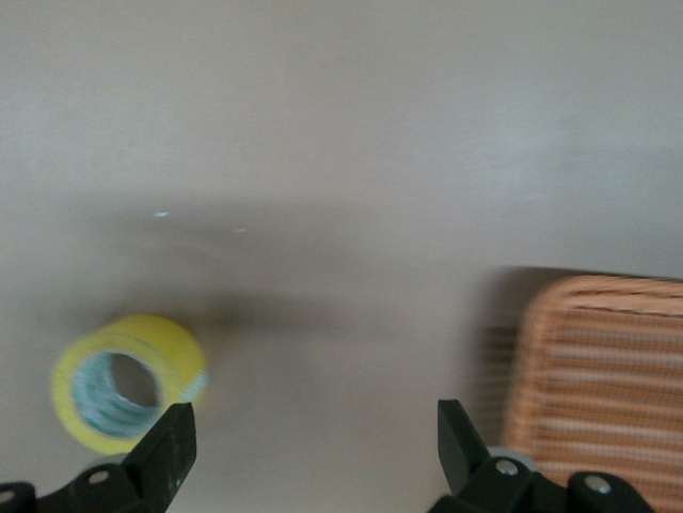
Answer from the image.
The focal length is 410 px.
<question>Quick sanity check: is the tape closer than 20 centimeters to the end effector tips? True or false?</question>
<answer>false</answer>
<question>Determine how far the end effector tips are from the basket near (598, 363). Tell me briefly.</question>
<answer>27.1 centimeters away.</answer>
